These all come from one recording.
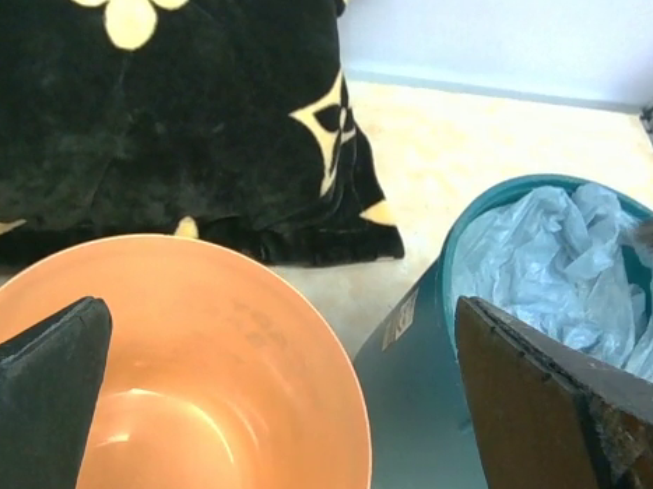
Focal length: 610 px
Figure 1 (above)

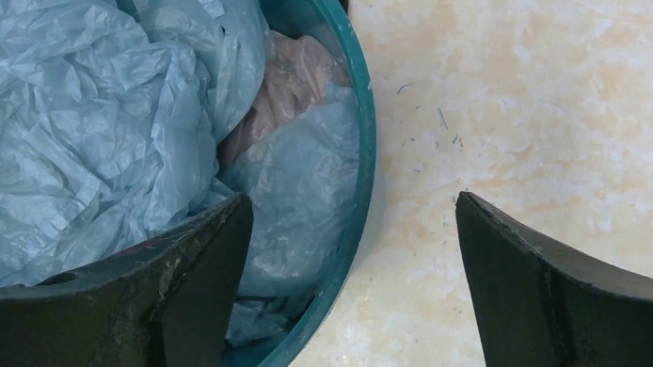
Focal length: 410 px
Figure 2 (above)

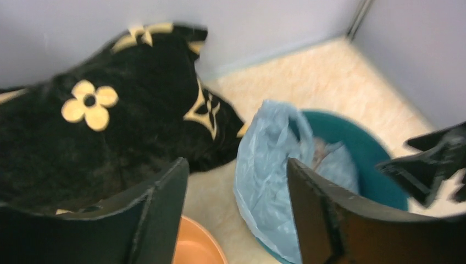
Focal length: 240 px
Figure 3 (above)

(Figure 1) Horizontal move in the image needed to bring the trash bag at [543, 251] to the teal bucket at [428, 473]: left.
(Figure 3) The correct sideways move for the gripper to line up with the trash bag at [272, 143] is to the right.
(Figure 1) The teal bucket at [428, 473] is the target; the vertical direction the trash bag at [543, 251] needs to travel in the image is down.
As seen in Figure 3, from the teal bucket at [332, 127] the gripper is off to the left.
